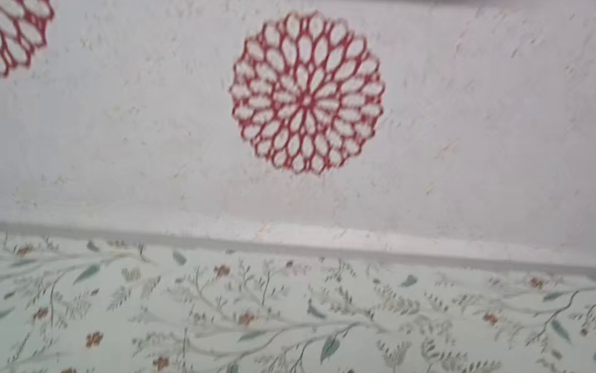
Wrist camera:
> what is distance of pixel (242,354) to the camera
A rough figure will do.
0.39 meters
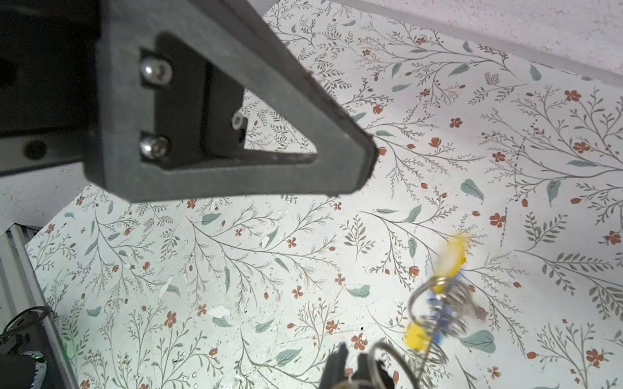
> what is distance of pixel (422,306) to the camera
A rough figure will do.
0.30 meters
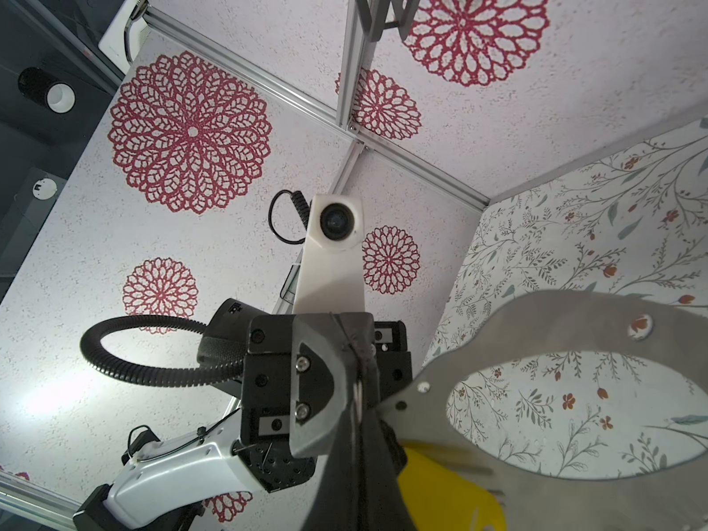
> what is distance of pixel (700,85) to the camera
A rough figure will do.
0.33 meters
